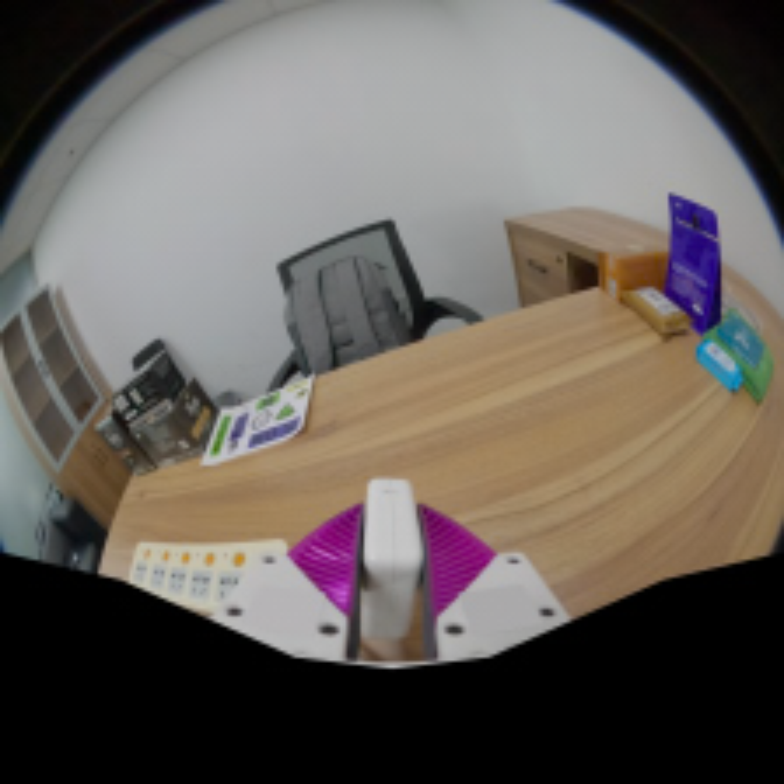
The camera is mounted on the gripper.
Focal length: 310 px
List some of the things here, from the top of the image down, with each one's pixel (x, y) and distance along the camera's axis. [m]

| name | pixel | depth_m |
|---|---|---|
| black office chair | [379, 243] | 0.883 |
| wooden cabinet | [558, 253] | 0.738 |
| gray backpack | [344, 313] | 0.800 |
| black box | [159, 379] | 0.351 |
| white printed booklet | [246, 428] | 0.432 |
| black box | [169, 432] | 0.384 |
| cream card with orange dots | [194, 575] | 0.202 |

